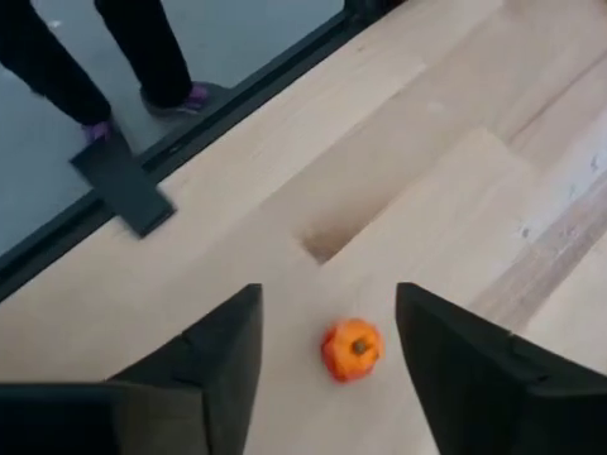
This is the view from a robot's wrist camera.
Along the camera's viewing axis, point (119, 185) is 21 centimeters out.
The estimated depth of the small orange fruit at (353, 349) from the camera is 18 centimeters.
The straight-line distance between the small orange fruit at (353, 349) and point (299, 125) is 13 centimeters.
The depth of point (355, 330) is 19 centimeters.
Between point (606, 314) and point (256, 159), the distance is 21 centimeters.
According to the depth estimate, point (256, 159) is 23 centimeters from the camera.
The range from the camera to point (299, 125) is 24 centimeters.
